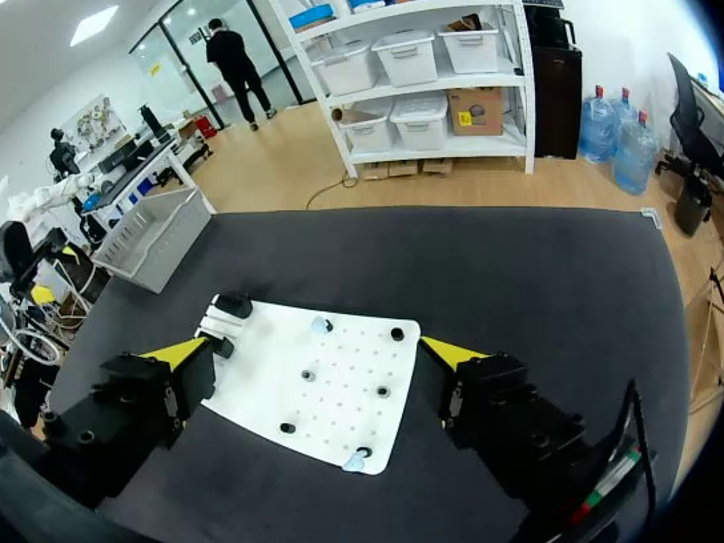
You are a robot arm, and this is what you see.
Input: Could you estimate how far the desk at (514, 265) is from the camera? I need it in millimeters. Roughly is fine.
Output: 291 mm.
Input: depth from camera for the pale blue earbud at (321, 325)
I need it in millimeters. Roughly is fine.
Output: 303 mm.
Input: Determine the distance from the grey box at (159, 234) to the white board at (326, 406). I need it in millimeters. Roughly is fine.
Output: 430 mm.
Input: is the grey box at (159, 234) behind point (318, 119) depth-wise
Reply YES or NO.
Output: NO.
Input: Verify: point (499, 200) has smaller depth from the camera than point (390, 333). Reply YES or NO.
Output: NO.
